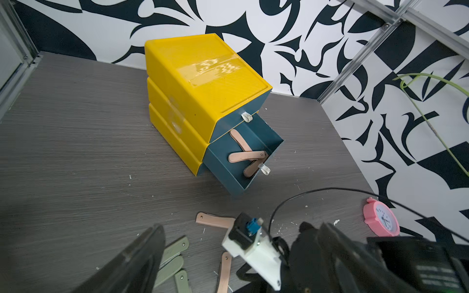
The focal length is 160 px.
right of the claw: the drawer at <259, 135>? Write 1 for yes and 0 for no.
1
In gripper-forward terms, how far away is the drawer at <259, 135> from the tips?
approx. 35.9 centimetres
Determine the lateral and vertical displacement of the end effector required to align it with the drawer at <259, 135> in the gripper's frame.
6.0 centimetres right, 11.0 centimetres down
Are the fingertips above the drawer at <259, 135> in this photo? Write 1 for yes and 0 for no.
0
